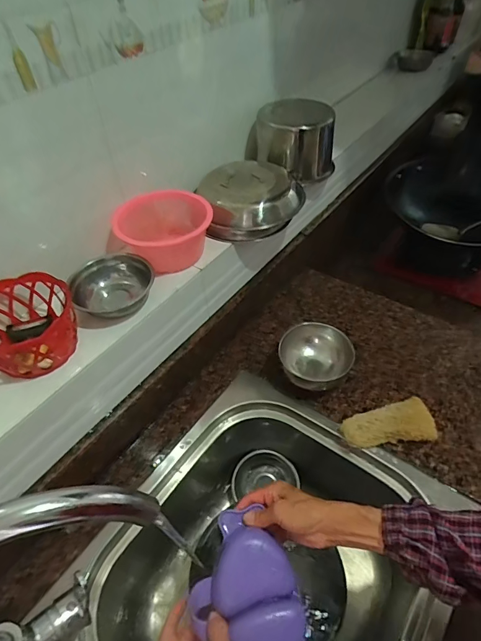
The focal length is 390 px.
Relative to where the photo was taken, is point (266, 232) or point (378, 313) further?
point (378, 313)

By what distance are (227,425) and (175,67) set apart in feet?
1.880

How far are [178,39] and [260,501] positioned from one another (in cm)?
65.8

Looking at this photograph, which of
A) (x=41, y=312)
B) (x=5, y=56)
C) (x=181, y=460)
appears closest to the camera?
(x=5, y=56)

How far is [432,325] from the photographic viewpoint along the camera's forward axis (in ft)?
2.519

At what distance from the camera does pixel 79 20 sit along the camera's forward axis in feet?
1.535

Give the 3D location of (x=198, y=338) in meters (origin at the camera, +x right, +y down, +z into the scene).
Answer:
(-0.072, 0.030, 0.676)

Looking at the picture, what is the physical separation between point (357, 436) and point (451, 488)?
0.475 feet

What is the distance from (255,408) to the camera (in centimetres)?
68.3

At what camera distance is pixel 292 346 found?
697 mm

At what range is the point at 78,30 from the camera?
1.554 feet

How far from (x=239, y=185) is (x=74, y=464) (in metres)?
0.512

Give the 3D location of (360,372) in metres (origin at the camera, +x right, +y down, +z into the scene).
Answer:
(0.216, 0.093, 0.710)

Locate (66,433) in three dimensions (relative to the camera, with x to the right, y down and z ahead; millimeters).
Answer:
(-260, 168, 588)

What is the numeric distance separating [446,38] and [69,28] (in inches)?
49.72

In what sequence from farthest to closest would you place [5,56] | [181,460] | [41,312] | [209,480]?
[209,480] > [181,460] > [41,312] > [5,56]

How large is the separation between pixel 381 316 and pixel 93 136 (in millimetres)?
599

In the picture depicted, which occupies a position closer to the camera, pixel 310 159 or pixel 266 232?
pixel 266 232

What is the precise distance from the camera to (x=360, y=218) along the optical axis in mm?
1015

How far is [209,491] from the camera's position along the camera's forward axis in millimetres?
772

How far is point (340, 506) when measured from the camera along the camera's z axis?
441 millimetres

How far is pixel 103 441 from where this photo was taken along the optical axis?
0.578 meters
